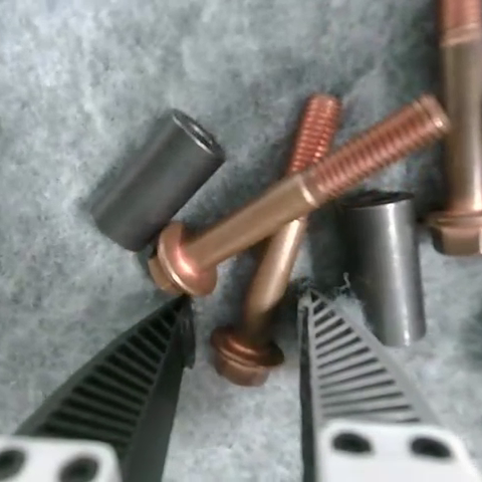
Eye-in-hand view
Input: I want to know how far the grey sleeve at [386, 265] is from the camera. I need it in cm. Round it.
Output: About 10 centimetres
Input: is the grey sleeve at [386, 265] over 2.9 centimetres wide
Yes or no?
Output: No
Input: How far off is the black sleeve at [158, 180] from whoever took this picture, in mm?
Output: About 108 millimetres
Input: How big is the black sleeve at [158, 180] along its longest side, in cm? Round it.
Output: About 4 centimetres
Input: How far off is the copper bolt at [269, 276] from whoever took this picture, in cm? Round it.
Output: About 11 centimetres
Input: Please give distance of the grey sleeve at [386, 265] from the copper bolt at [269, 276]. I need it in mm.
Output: About 27 millimetres
